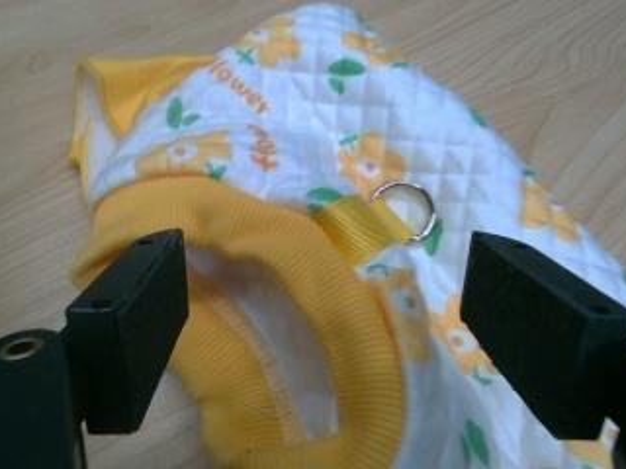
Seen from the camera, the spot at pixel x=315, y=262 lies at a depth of 11.4 centimetres.
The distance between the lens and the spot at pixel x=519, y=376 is 8.3 centimetres.
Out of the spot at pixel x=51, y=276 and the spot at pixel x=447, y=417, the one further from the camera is the spot at pixel x=51, y=276.
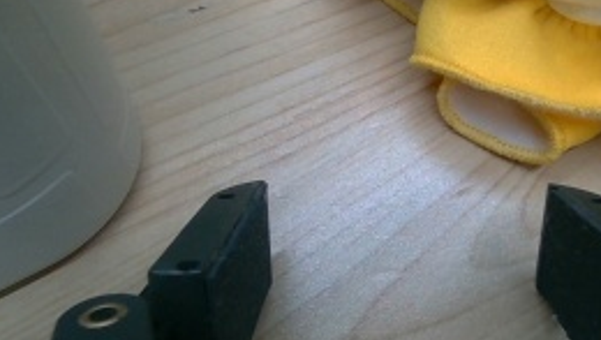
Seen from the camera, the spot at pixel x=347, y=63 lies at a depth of 14.0 centimetres.
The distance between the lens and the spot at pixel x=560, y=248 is 8.1 centimetres.
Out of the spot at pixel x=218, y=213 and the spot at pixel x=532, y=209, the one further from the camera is the spot at pixel x=532, y=209.
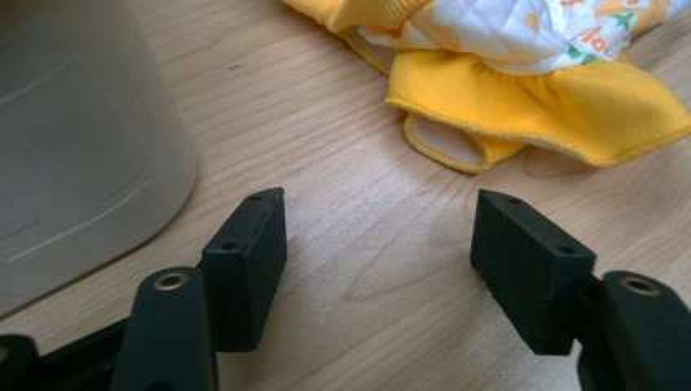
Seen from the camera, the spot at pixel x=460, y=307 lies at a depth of 10.1 centimetres.
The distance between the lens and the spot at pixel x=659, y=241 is 11.1 centimetres.
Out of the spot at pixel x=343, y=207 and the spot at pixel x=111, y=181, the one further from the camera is the spot at pixel x=343, y=207.
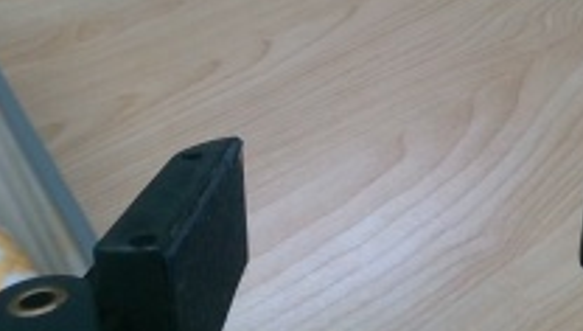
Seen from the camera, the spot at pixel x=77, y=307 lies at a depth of 6.9 centimetres.
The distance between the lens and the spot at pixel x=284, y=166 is 28.8 centimetres.
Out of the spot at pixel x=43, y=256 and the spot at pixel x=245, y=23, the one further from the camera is the spot at pixel x=245, y=23.
